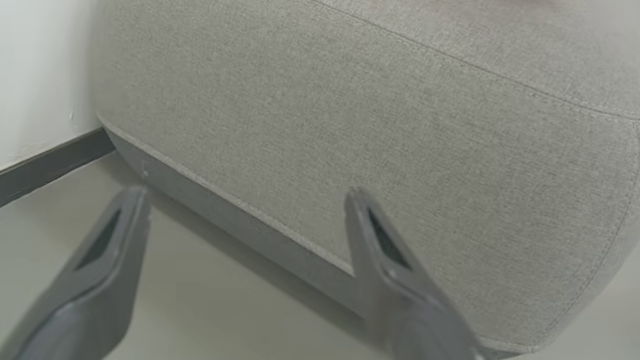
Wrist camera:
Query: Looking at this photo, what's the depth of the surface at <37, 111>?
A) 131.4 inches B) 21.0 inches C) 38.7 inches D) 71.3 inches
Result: B) 21.0 inches
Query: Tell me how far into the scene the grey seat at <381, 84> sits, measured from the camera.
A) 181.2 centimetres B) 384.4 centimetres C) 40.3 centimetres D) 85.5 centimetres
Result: C) 40.3 centimetres
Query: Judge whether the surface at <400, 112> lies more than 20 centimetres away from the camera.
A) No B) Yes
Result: B) Yes
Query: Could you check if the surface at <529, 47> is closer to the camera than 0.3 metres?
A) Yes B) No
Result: B) No
